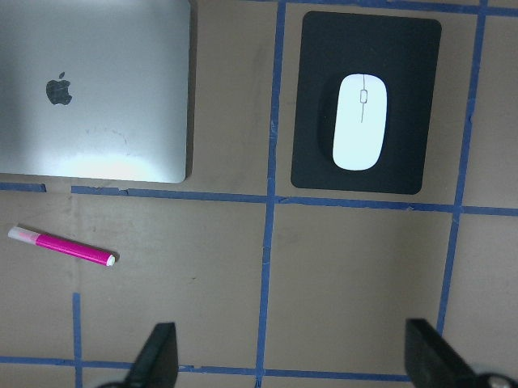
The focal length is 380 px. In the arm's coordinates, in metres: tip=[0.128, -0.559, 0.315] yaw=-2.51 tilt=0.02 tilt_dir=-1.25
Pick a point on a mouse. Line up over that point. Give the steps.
Mouse: pixel (362, 94)
Where the gripper would land: (269, 216)
Gap right in the picture ~ 0.109 m
Gap up in the picture ~ 0.144 m
Picture right, in the arm's axes = (cos(yaw), sin(yaw)) = (cos(-2.51), sin(-2.51)) = (-0.807, -0.590)
Picture up, in the arm's axes = (-sin(yaw), cos(yaw)) = (0.590, -0.807)
Move = gap right * picture right + gap up * picture up = 0.109 * (-0.807, -0.590) + 0.144 * (0.590, -0.807) = (-0.003, -0.181) m
New position = tip + move = (0.128, -0.559) + (-0.003, -0.181) = (0.125, -0.740) m
Length of the move = sqrt((-0.003)**2 + (-0.181)**2) = 0.181 m
Lined up to begin with (within 0.02 m)? 0.181 >= 0.02, so no
